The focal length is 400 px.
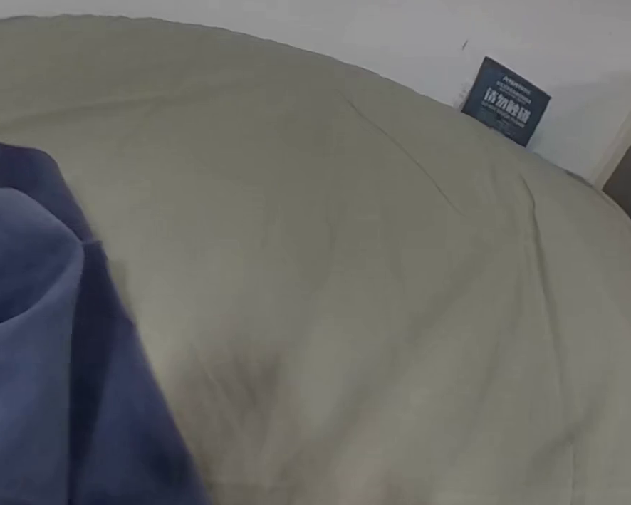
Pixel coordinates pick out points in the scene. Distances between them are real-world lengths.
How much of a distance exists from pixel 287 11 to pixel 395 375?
771 mm

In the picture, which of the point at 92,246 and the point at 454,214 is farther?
the point at 454,214

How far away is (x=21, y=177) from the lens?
0.178 metres

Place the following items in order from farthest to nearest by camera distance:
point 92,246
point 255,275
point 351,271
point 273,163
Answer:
point 273,163, point 351,271, point 255,275, point 92,246

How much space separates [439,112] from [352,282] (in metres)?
0.524

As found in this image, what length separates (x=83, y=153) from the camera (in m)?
0.217

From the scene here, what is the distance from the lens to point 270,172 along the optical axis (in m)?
0.260

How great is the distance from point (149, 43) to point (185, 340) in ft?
1.573

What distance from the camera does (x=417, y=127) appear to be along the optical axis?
476 mm

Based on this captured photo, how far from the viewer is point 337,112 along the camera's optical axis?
410 millimetres

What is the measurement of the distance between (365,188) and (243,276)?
0.140 metres

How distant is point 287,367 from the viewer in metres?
0.152

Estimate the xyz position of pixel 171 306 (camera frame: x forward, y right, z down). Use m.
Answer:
(0.153, -0.057, 0.021)

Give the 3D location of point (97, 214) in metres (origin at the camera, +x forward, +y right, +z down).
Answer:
(0.179, -0.104, -0.023)

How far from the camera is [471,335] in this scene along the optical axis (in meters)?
0.210

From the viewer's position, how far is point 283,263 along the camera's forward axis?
19.6cm

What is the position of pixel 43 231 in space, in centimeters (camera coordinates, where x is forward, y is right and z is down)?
(14.2, -11.0, -1.5)

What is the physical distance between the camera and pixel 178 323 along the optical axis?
0.148m

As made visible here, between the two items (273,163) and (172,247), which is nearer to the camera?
(172,247)

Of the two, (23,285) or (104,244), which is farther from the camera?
(104,244)

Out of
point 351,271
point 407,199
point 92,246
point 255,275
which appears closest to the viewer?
point 92,246

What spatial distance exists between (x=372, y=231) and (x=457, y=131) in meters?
0.391
